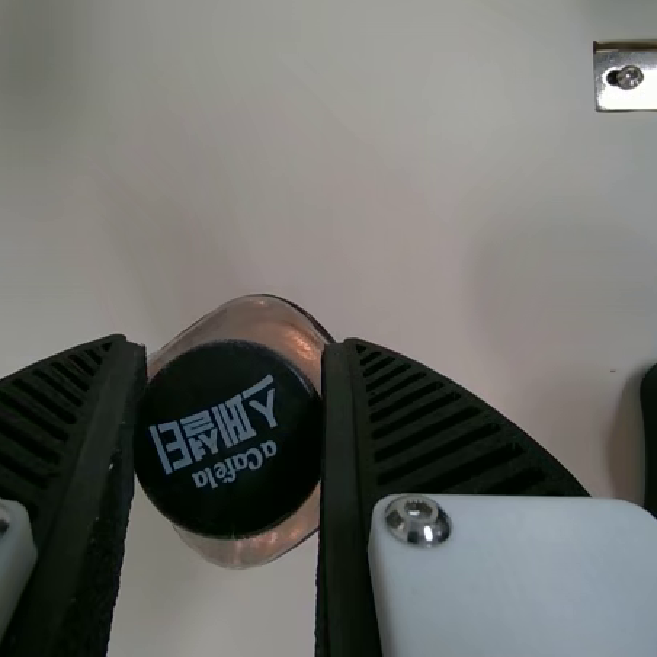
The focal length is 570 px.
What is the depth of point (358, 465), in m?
0.087
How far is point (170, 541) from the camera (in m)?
0.273
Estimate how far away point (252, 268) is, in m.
0.291
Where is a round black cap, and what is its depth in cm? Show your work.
Position in the image: (230, 416)
Edges: (228, 342), (228, 537)
Size in the image = 537 - 342 = 195 px
Physical size ≈ 3.8 cm
Depth = focal length × physical size / size in the image = 570 × 3.8 / 195 = 11.1 cm
